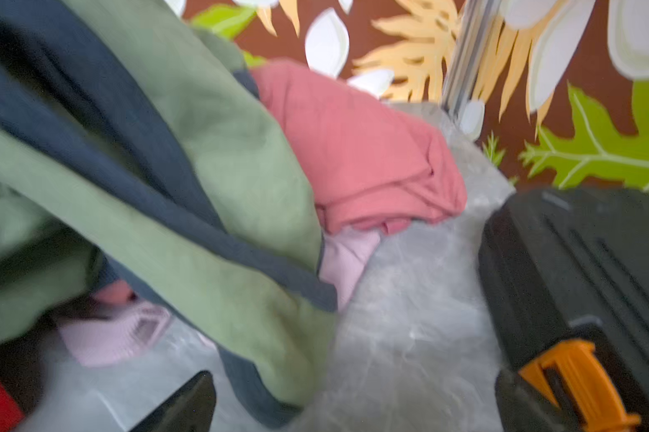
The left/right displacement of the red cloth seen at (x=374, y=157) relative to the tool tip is 0.020 meters to the right.
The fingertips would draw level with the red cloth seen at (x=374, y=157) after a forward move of 0.164 meters.
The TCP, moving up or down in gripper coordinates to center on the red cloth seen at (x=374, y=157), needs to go 0.031 meters up.
